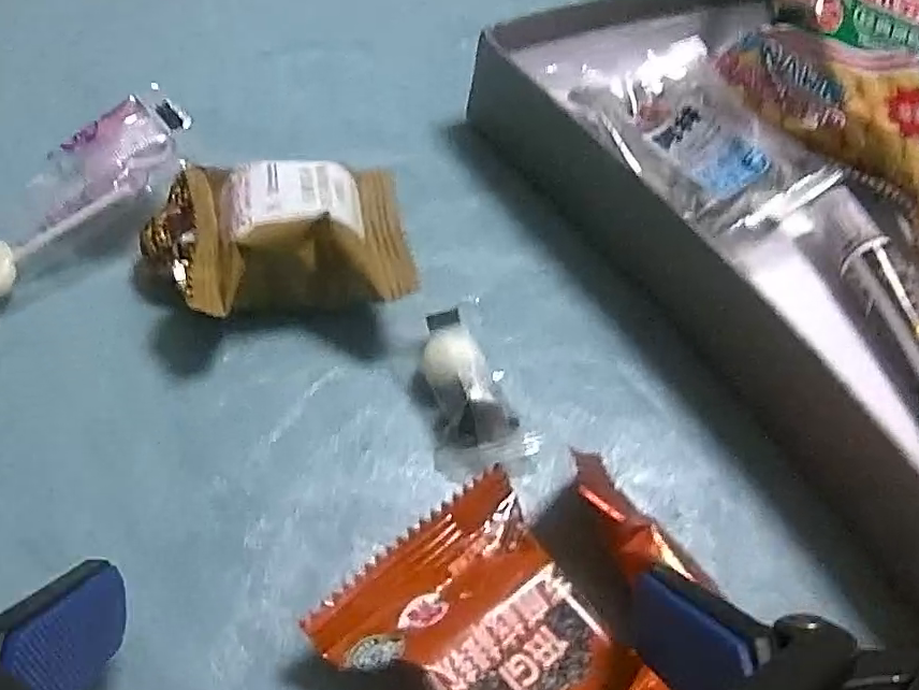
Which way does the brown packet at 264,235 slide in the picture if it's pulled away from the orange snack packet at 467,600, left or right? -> Left
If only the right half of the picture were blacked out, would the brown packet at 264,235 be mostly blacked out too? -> No
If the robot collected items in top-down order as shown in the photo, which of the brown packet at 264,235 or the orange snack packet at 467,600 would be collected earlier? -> The brown packet
